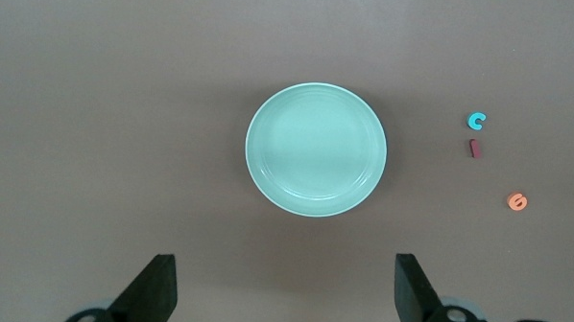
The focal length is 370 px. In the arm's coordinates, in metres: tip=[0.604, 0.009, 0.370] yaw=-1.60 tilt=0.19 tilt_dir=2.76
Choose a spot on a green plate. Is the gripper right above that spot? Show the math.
Green plate: at (314, 141)
Going straight down, the gripper lands at: (319, 98)
Gap right in the picture ≈ -0.008 m
Gap up in the picture ≈ -0.063 m
Picture right, in the arm's axes = (cos(yaw), sin(yaw)) = (cos(-1.60), sin(-1.60)) = (-0.029, -1.000)
Picture up, in the arm's axes = (-sin(yaw), cos(yaw)) = (1.000, -0.029)
Move = gap right × picture right + gap up × picture up = -0.008 × (-0.029, -1.000) + (-0.063) × (1.000, -0.029) = (-0.063, 0.010) m
Target = tip + move = (0.604, 0.009) + (-0.063, 0.010) = (0.541, 0.019) m
Distance to move = √((-0.063)² + 0.010²) = 0.064 m
Lined up (within 0.02 m)? 0.064 ≥ 0.02, so no
